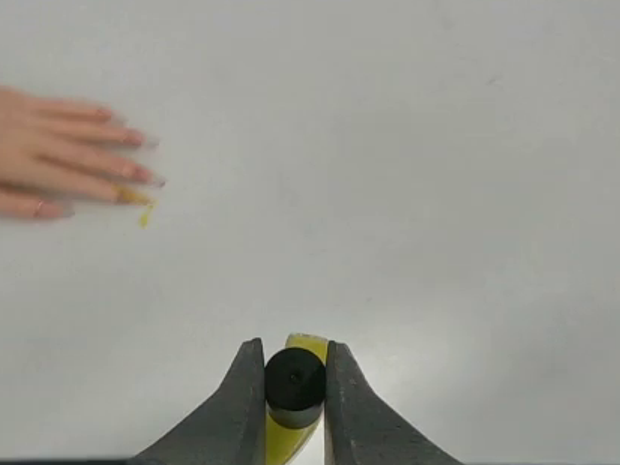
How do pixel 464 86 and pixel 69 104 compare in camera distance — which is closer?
pixel 69 104

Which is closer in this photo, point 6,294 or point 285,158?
point 6,294

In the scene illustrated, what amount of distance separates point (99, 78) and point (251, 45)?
0.126 m

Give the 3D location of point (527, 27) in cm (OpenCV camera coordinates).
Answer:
(20.4, -19.1, 56.9)

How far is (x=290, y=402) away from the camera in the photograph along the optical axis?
12.7 cm

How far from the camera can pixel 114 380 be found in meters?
0.393

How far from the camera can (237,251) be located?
442mm

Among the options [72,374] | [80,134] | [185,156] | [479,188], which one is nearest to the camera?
[72,374]

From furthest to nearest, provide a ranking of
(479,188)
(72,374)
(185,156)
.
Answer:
(479,188) → (185,156) → (72,374)

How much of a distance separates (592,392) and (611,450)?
0.046 meters

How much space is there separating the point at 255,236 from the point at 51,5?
0.826ft

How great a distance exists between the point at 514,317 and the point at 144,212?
29.7 centimetres

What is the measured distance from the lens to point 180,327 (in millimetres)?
414

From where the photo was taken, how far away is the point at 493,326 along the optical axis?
1.498 feet

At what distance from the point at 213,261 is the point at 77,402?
0.445 feet

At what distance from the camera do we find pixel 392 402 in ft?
1.383

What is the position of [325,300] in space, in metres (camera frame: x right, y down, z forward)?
(0.011, 0.052, 0.441)

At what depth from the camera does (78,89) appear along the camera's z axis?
466mm

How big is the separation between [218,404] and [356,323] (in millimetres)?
346

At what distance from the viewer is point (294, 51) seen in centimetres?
51.4

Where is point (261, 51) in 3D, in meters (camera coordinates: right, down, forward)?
(-0.040, -0.150, 0.508)

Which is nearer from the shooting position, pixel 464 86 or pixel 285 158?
pixel 285 158

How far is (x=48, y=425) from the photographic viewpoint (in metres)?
0.376
